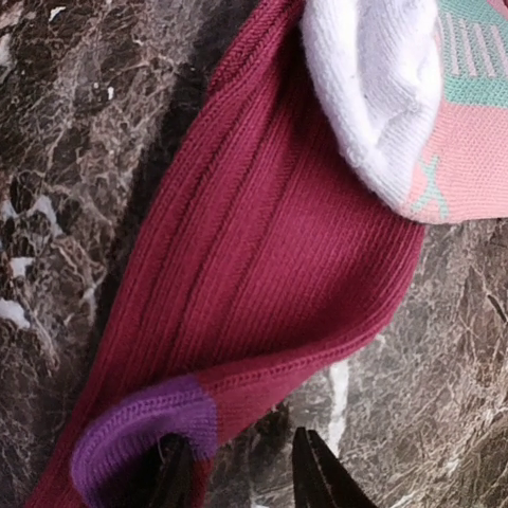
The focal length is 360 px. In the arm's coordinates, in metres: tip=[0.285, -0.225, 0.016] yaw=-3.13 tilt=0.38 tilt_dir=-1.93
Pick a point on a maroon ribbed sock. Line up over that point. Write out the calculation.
Maroon ribbed sock: at (270, 267)
Going straight down, the gripper lands at: (237, 435)
Offset right in the picture ≈ 0.009 m
Offset up in the picture ≈ 0.052 m
Picture right, in the arm's axes = (cos(yaw), sin(yaw)) = (cos(-3.13), sin(-3.13)) = (-1.000, -0.012)
Picture up, in the arm's axes = (-sin(yaw), cos(yaw)) = (0.012, -1.000)
Move = offset right × picture right + offset up × picture up = 0.009 × (-1.000, -0.012) + 0.052 × (0.012, -1.000) = (-0.008, -0.052) m
Goal = tip + move = (0.285, -0.225) + (-0.008, -0.052) = (0.277, -0.277) m
Length of the move = √((-0.008)² + (-0.052)²) = 0.053 m
Already lined up (within 0.02 m)? 0.053 ≥ 0.02, so no
